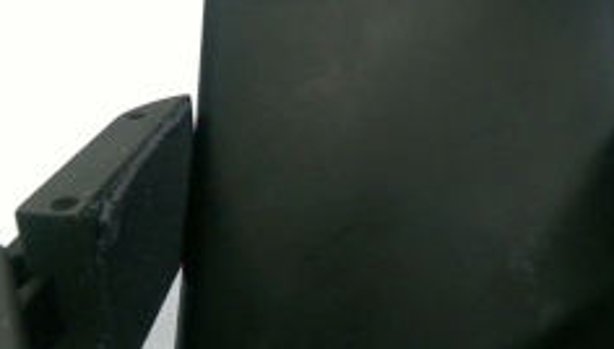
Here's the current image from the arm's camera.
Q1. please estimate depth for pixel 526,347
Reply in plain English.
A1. That's 7.4 centimeters.

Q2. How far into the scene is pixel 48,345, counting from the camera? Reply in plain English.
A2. 6.7 centimeters or so.

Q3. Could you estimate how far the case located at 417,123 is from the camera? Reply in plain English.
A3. It's about 8.4 centimeters away.

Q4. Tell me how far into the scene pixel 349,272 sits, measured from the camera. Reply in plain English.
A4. Around 8.0 centimeters.

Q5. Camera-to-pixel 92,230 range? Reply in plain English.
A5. Around 6.4 centimeters.

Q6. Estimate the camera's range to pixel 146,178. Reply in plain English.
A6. I'd say 7.6 centimeters.

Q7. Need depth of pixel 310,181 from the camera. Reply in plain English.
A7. The camera is 8.4 centimeters from pixel 310,181.

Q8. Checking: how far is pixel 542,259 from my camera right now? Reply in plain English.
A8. Somewhere near 7.6 centimeters.

